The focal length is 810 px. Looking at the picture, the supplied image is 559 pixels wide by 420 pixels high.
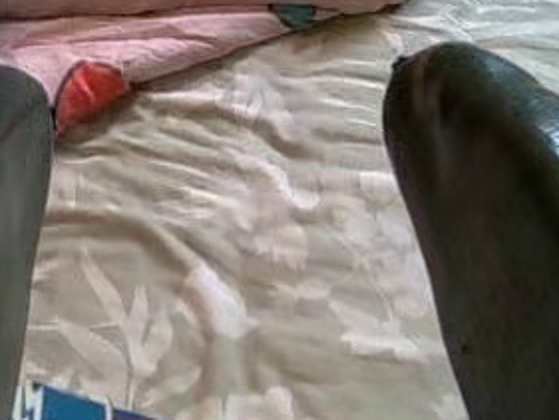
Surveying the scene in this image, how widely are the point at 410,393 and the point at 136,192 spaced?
20.0 cm

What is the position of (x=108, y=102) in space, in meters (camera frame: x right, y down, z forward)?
(-0.114, -0.071, 0.522)

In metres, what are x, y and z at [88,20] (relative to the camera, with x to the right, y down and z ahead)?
(-0.136, -0.134, 0.557)

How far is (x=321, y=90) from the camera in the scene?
0.578 m

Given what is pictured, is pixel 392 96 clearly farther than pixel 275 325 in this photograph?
No

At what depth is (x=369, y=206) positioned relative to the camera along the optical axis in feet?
1.672

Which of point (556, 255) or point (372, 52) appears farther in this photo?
point (372, 52)

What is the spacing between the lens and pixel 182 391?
40.6cm

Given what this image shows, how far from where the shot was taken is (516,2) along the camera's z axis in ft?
2.243

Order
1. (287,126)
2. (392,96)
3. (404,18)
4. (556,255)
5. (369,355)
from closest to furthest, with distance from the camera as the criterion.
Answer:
(556,255), (392,96), (369,355), (287,126), (404,18)

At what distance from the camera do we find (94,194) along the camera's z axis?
48.2 centimetres

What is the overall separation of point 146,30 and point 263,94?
0.306 ft

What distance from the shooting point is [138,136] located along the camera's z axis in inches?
20.43

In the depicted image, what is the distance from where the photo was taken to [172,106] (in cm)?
54.1

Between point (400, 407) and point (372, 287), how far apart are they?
0.248 feet

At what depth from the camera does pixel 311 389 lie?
1.372ft

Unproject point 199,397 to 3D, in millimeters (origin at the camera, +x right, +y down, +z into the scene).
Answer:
(-42, 96, 406)

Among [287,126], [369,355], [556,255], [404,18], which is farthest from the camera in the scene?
[404,18]

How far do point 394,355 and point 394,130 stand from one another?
0.356m

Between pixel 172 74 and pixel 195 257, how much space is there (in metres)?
0.160

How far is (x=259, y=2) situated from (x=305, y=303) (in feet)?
0.827

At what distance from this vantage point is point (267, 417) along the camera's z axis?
1.327 ft
